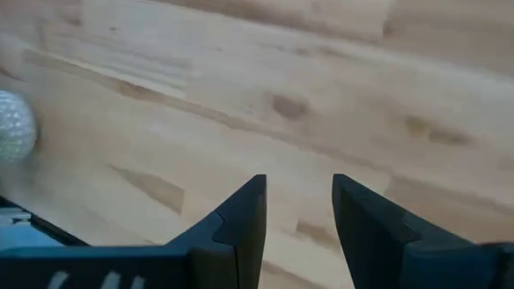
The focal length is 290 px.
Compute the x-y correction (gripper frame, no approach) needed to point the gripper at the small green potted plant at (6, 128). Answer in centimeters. It's 32.3 centimeters to the left and 4.9 centimeters down.
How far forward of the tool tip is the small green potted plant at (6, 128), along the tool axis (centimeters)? 21.4 centimeters more.
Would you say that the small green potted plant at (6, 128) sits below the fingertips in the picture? No.
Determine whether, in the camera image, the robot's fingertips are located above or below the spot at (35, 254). In the camera image, the robot's fingertips are above the spot at (35, 254).
